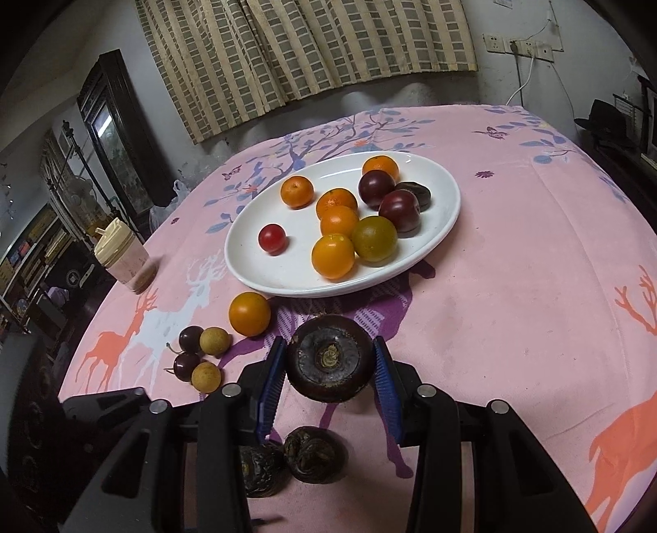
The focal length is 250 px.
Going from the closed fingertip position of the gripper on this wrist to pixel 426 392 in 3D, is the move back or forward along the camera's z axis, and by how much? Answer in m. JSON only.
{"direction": "back", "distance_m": 0.054}

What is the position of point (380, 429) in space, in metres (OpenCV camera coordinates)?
(0.030, 0.090, 0.130)

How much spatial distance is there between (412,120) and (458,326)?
20.44 inches

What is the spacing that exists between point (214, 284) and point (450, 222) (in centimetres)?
25.8

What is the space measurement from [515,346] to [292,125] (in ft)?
4.069

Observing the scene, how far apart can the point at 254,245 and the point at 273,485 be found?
245 mm

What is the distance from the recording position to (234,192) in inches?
18.92

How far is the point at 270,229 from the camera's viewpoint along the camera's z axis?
25.5 centimetres

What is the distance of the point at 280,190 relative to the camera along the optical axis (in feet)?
1.115

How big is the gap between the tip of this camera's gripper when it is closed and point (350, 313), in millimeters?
68

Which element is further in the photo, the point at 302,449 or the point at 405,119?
the point at 405,119

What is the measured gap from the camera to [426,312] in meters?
0.172

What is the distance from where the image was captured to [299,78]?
74.0 centimetres

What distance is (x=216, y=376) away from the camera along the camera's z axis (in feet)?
0.588

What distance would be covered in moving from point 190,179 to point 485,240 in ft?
4.620

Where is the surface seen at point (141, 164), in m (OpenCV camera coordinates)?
(-1.196, -0.732, 1.145)

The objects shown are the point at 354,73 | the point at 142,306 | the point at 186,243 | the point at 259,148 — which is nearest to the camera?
the point at 142,306

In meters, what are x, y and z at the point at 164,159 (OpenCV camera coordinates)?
(-1.142, -0.829, 1.328)

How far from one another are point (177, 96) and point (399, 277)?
58.95 inches

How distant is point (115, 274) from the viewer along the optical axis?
31.0 centimetres

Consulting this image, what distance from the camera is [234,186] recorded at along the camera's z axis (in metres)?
0.505

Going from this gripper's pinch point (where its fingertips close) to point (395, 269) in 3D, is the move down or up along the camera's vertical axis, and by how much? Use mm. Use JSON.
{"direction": "up", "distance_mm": 43}

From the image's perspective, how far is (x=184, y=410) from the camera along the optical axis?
0.069 metres

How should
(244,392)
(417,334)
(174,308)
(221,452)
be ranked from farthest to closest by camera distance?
(174,308)
(417,334)
(244,392)
(221,452)

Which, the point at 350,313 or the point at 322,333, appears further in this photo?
the point at 350,313

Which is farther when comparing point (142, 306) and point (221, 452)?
point (142, 306)

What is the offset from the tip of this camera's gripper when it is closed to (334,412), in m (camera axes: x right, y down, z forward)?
(0.002, 0.049, 0.017)
